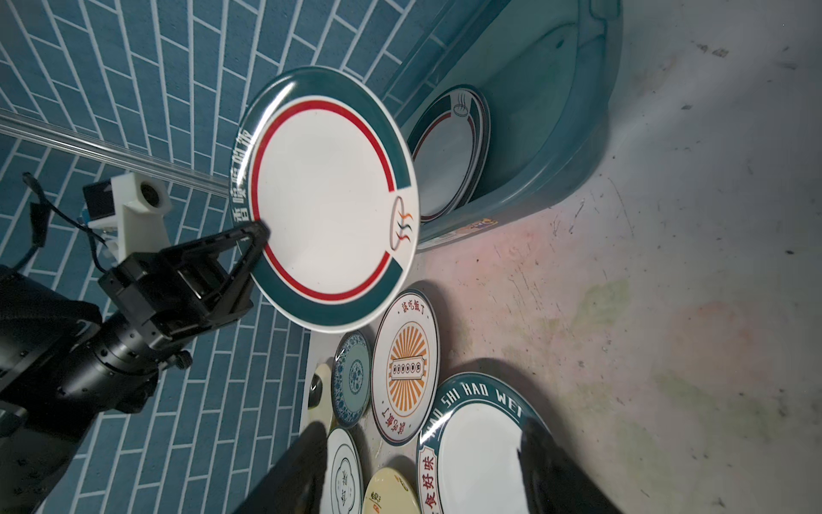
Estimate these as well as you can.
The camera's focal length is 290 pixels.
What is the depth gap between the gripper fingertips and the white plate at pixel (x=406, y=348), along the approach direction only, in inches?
9.8

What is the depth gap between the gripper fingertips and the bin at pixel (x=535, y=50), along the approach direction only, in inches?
12.4

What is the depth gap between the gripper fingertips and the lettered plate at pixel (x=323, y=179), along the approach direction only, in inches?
6.3

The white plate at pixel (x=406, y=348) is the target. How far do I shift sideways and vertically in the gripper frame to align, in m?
left: 0.012; down: 0.188

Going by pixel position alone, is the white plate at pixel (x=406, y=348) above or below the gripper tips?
above

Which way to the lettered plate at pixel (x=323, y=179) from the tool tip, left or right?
left

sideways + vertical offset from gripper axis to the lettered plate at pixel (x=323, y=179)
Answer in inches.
left: 2.7; up: 1.8

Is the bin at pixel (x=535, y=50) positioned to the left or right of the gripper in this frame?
right

